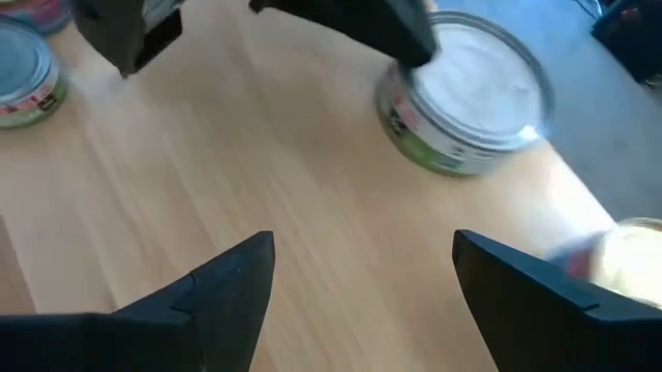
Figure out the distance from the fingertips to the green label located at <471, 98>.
0.099 m
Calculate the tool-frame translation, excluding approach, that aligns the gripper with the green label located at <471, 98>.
right 0.055 m, up 0.039 m
